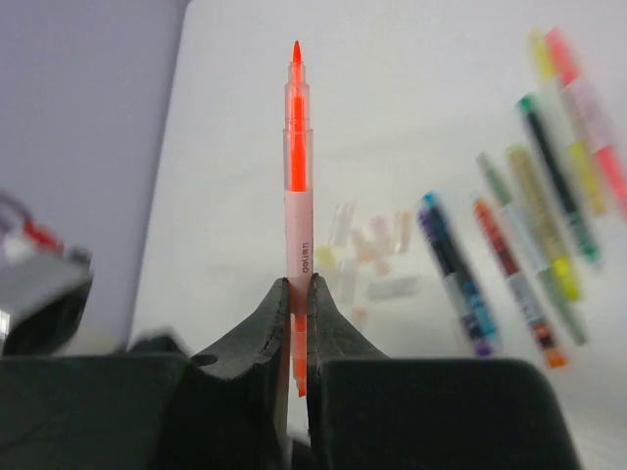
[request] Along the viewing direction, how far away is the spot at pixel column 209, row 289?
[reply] about 52.0 cm
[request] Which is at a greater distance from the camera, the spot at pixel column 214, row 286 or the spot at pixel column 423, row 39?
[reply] the spot at pixel column 214, row 286
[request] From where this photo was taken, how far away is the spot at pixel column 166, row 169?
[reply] about 70.5 cm
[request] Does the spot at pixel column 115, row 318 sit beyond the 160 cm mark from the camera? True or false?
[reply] false
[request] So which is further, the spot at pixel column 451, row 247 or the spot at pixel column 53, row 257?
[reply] the spot at pixel column 451, row 247
